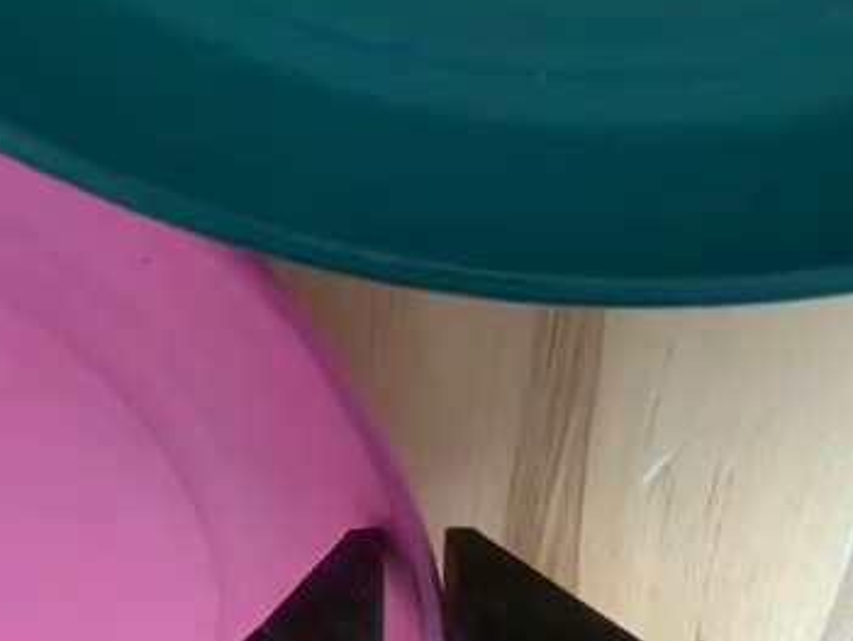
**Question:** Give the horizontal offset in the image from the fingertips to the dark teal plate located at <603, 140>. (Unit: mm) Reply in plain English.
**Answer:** The lateral move that lines the hand up with the dark teal plate located at <603, 140> is 18 mm to the right.

